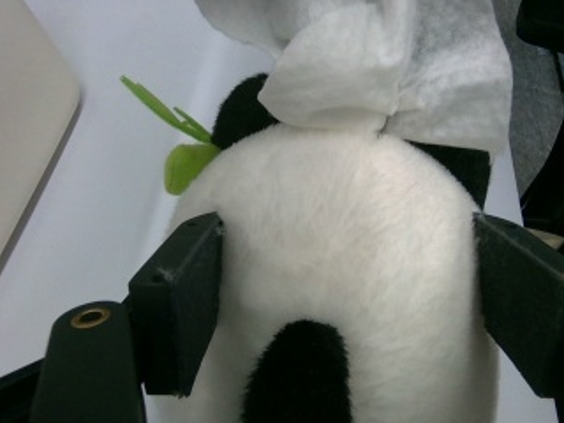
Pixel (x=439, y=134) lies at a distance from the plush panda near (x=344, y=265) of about 5 cm.
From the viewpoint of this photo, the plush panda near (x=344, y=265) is 7 cm away.
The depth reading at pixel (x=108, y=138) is 30 cm.
